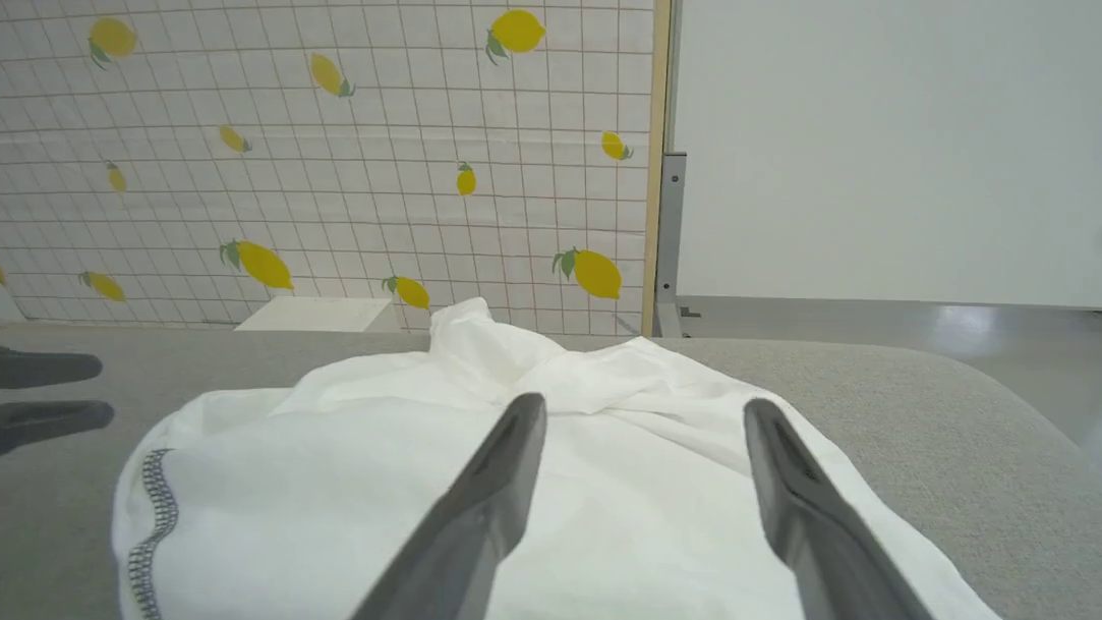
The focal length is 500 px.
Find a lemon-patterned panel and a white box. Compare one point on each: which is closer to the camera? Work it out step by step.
Lemon-patterned panel: at (281, 152), depth ≈ 77.3 cm
White box: at (316, 313), depth ≈ 87.5 cm
Compare the depths: 77.3 < 87.5
Answer: lemon-patterned panel
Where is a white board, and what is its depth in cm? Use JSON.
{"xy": [943, 152], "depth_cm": 91.9}
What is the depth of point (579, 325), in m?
0.911
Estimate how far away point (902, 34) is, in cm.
81.7
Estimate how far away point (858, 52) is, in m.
0.833
